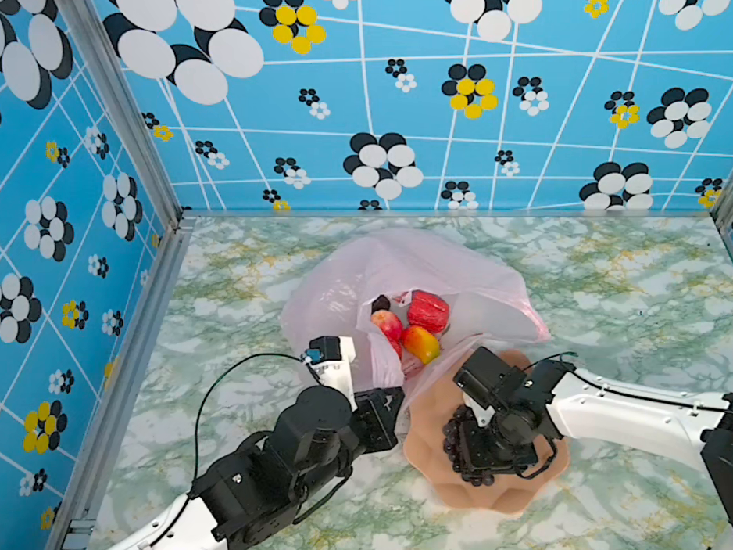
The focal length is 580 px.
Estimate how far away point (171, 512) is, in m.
0.521
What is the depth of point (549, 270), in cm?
113.8
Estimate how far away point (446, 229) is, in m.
1.201
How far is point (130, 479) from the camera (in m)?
0.881
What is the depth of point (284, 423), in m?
0.547
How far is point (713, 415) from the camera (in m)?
0.495
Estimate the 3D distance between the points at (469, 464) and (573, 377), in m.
0.218
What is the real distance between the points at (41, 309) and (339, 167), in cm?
58.4
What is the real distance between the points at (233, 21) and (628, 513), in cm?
98.7
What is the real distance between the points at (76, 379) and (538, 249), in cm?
86.8
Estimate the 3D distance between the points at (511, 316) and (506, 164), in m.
0.474
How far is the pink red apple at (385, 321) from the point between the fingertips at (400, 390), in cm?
24.9
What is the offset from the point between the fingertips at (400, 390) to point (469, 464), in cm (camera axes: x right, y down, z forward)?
9.1, 9.8, 0.5
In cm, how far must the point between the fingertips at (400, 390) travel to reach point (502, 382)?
13.6
